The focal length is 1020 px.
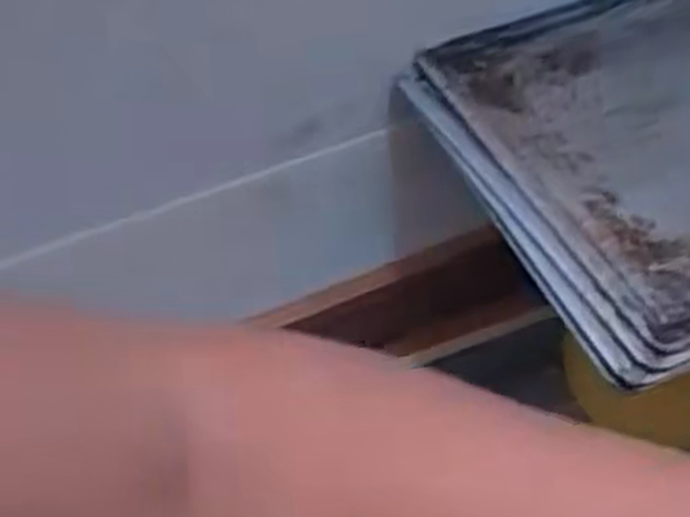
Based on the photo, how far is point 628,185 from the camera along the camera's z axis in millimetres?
687

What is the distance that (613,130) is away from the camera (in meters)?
0.713

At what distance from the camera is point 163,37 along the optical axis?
1.059m

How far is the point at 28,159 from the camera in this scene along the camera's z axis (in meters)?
1.193

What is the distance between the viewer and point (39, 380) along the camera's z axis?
28.6 centimetres

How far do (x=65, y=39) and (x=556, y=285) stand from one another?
0.639 m

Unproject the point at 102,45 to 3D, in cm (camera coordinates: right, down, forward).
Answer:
(-24.7, -21.7, 108.1)

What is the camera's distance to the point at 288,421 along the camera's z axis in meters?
0.316

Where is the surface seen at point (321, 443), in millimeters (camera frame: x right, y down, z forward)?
(-7, 58, 316)

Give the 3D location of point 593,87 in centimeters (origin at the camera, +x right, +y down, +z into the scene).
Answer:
(18.1, -12.3, 74.0)

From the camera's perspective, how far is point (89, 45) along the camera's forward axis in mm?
1076

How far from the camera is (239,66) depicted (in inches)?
44.98

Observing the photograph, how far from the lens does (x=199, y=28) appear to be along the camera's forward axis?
107.9 centimetres
